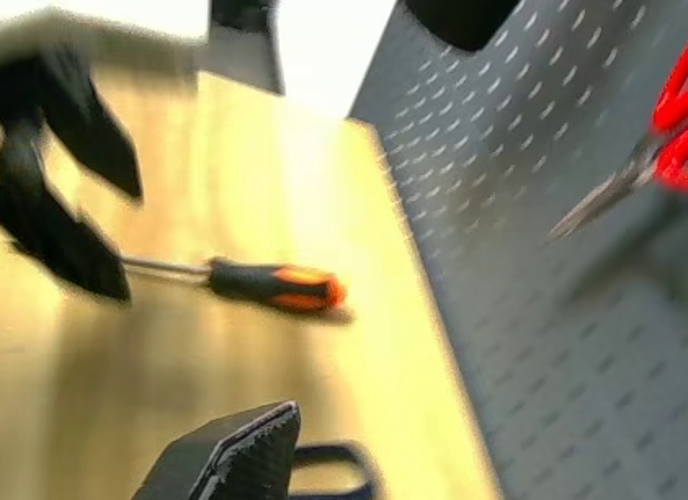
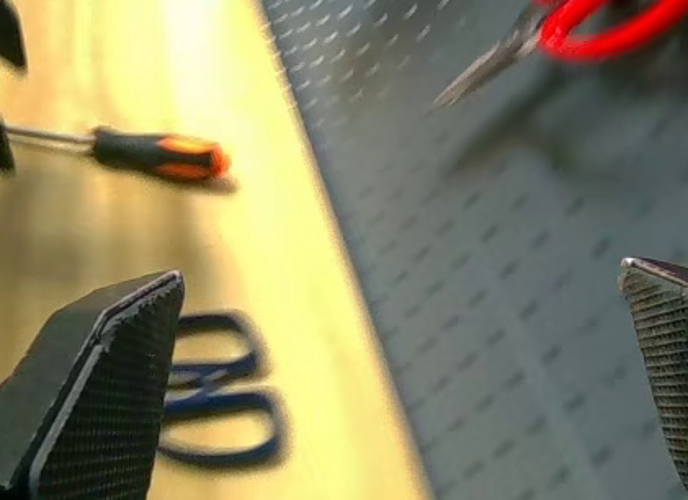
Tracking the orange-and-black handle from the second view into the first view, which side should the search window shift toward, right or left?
right
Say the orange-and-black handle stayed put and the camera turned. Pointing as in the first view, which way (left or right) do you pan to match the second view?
right
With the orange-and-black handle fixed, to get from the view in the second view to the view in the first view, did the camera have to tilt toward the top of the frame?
yes
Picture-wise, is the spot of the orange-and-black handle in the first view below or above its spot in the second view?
below
